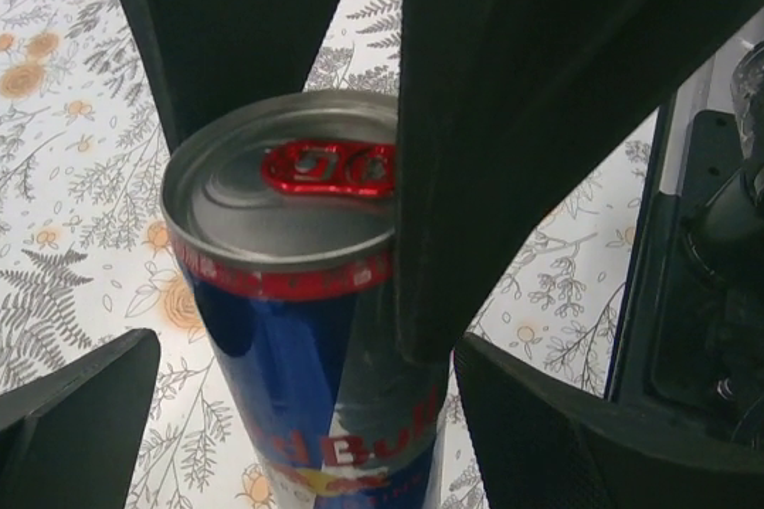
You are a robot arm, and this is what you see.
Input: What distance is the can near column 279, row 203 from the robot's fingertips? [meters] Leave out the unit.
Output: 0.066
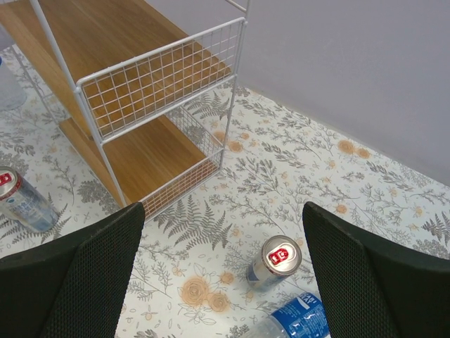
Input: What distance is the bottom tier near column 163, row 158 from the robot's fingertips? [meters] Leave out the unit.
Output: 0.422
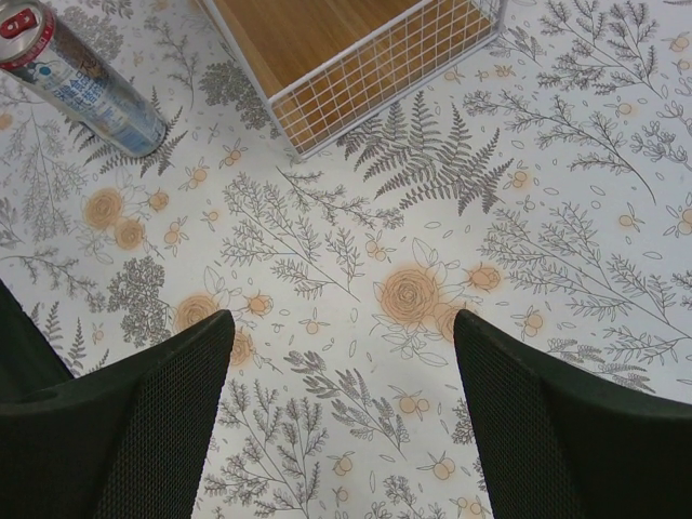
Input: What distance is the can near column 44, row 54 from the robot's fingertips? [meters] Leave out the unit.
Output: 0.280
